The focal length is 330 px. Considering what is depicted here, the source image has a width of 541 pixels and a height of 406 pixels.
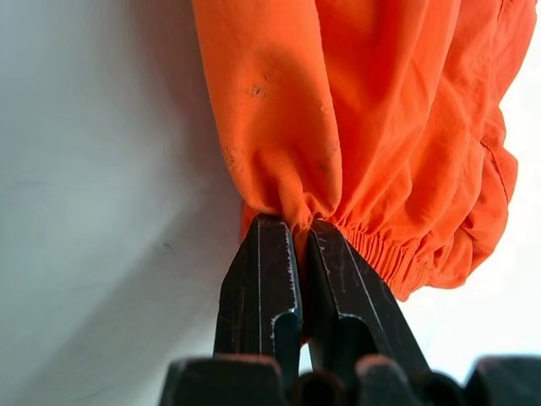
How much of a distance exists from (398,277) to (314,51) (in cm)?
9.8

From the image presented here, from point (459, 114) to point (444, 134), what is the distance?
13mm

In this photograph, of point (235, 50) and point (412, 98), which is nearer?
point (235, 50)

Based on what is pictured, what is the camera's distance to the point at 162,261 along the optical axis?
97 mm

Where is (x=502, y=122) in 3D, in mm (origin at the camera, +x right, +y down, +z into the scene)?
(133, -45, 184)

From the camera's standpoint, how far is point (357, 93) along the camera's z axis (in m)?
0.09

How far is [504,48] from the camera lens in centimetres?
16.4

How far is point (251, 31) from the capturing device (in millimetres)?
64

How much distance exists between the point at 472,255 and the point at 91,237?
0.613 ft

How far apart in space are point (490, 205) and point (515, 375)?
16.0cm

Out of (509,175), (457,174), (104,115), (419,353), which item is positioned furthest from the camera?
(509,175)

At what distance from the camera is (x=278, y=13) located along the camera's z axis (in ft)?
0.21

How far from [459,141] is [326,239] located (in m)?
0.09

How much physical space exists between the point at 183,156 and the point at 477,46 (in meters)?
0.14

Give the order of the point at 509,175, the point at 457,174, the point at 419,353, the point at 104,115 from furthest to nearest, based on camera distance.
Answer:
the point at 509,175, the point at 457,174, the point at 104,115, the point at 419,353

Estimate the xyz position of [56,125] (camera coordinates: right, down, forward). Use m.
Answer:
(-0.046, -0.017, 0.072)

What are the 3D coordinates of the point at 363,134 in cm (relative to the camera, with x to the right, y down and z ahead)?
(2.7, -1.9, 9.1)

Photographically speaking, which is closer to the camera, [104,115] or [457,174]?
[104,115]

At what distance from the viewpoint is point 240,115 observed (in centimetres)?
7.3

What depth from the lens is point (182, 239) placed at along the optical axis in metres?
0.10

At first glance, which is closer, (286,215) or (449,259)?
(286,215)

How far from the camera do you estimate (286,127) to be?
78mm

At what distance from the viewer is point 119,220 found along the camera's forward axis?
8.7 cm
